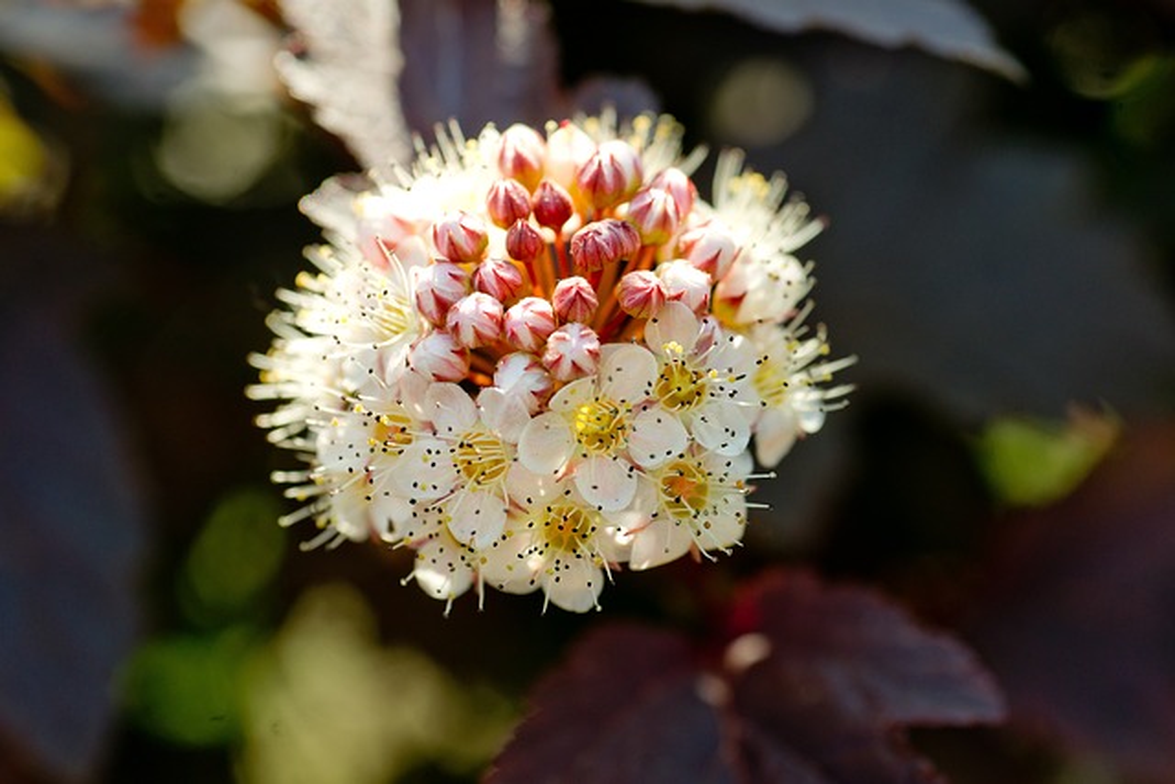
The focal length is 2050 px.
Tell me the distance from the viewpoint to the pink-tipped bud at (603, 245).
1) 259 millimetres
2) 146 millimetres
3) 83 millimetres
2
Compute the depth of the flower head dome at (548, 357) in camera coordinates.
1) 142 millimetres
2) 87 millimetres
1
Need to know the nearer one: pixel (430, 380) or pixel (96, 483).
1) pixel (96, 483)
2) pixel (430, 380)
2
Looking at this photo, what's the depth of pixel (667, 406)?
1) 146 millimetres
2) 71 millimetres
1
How far is pixel (535, 278) from where the picture was taken?
1) 404 millimetres
2) 249 millimetres
3) 154 millimetres
4) 95 millimetres
3
